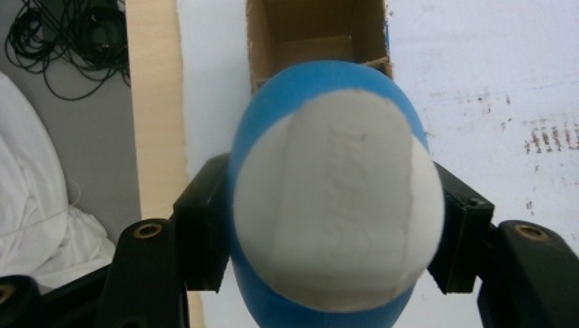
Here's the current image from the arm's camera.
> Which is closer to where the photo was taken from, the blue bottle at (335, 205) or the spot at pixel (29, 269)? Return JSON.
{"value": "blue bottle at (335, 205)"}
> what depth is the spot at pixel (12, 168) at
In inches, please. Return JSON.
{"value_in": 43.4}
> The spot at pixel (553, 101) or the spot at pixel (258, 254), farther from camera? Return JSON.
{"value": "spot at pixel (553, 101)"}
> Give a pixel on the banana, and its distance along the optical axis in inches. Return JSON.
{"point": null, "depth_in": null}
